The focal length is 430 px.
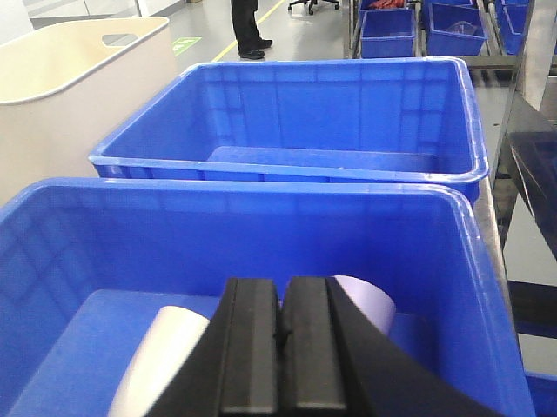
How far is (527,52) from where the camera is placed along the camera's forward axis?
22.31 inches

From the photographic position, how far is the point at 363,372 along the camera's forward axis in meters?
0.077

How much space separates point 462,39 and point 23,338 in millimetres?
2597

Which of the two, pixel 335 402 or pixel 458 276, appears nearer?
pixel 335 402

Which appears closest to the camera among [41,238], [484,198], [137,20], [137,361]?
[137,361]

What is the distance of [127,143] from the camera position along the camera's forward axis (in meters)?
0.528

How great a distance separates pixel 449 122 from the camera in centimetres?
56.6

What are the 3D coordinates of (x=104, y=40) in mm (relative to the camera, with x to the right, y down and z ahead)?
(-315, -280, 787)

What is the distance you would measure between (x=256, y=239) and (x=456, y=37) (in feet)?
8.019

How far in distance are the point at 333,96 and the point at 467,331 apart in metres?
0.449

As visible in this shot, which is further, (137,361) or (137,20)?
(137,20)

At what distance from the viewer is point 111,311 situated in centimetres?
49.0

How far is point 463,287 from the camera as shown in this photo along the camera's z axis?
30.1 cm

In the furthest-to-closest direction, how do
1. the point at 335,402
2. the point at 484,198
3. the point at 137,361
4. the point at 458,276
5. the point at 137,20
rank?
the point at 137,20 → the point at 484,198 → the point at 137,361 → the point at 458,276 → the point at 335,402

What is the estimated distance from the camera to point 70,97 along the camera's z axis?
497 mm

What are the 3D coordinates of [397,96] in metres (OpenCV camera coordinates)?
(0.177, -0.143, 0.635)

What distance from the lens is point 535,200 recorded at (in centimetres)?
52.4

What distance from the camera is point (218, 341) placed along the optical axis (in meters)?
0.087

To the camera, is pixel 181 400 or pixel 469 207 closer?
pixel 181 400

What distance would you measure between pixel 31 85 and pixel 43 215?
0.397 metres

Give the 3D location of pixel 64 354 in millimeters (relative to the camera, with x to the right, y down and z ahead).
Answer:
(-222, 168, 452)

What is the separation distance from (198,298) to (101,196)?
0.157 meters

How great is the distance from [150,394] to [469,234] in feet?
0.906
